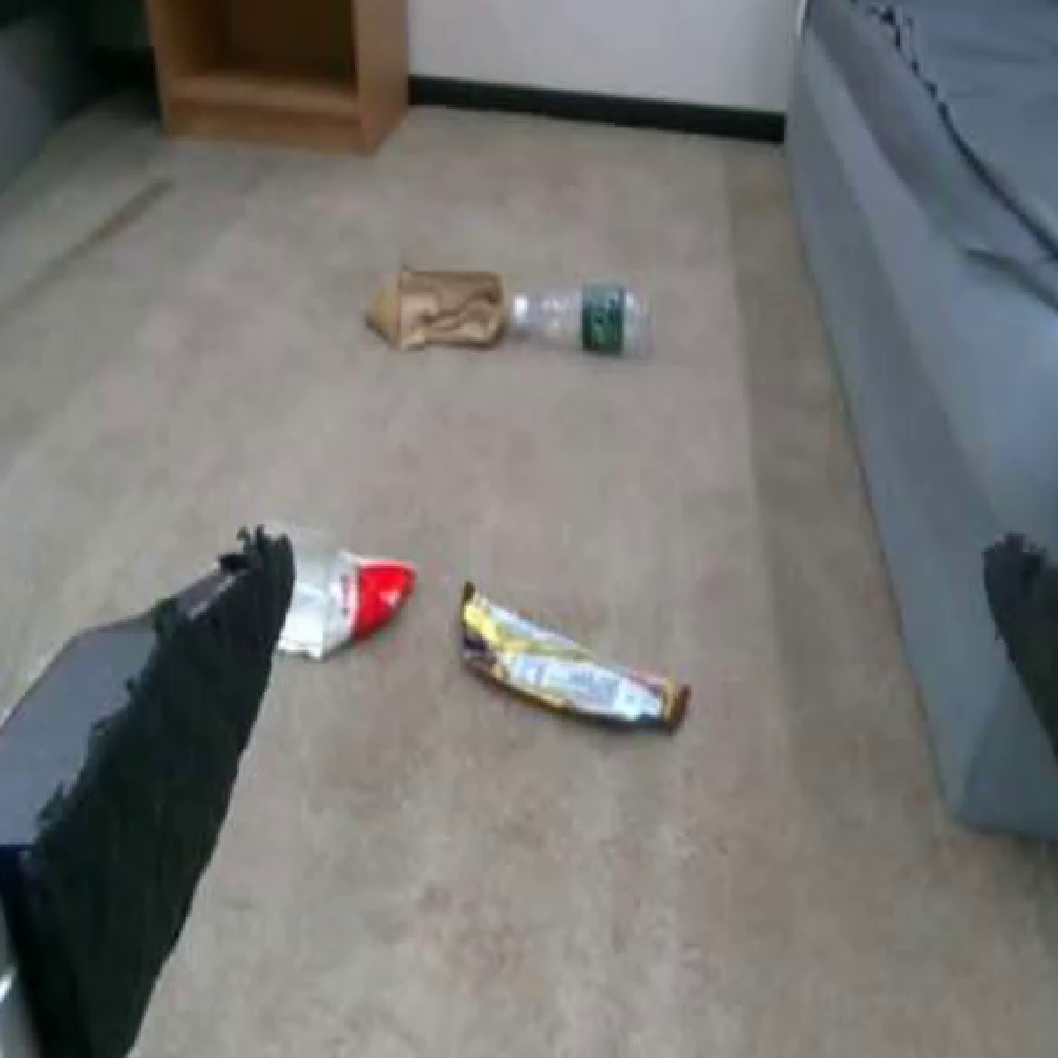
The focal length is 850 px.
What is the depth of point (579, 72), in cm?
183.4
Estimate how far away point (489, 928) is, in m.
0.559
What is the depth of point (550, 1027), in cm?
51.7
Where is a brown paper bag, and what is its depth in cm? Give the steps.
Position in the image: (424, 308)
Edge pixels: (368, 309), (507, 309)
Size in the image = 507 - 368 = 139 px
Real size ≈ 18.2 cm
Depth = focal length · real size / size in the image = 850 · 18.2 / 139 = 111.3 cm
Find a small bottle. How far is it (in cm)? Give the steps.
Position in the image: (600, 317)
Edge pixels: (510, 320), (647, 320)
Size in the image = 647 - 510 = 137 px
Real size ≈ 18.1 cm
Depth = focal length · real size / size in the image = 850 · 18.1 / 137 = 112.3 cm
